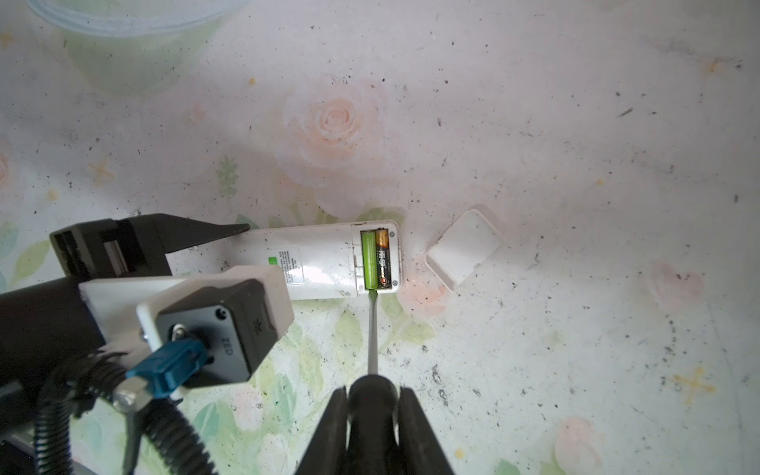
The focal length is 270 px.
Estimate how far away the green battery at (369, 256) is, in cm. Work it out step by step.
True span ≈ 4.2 cm
Opposite edges: (367, 230), (372, 289)
Span in pixels = √((372 − 367)² + (289 − 230)²) = 59 px
Distance = focal length × true span ÷ span in pixels = 270 × 4.2 ÷ 59 = 19.2 cm
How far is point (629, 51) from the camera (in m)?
0.19
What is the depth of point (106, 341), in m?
0.13
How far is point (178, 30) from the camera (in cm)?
25.1
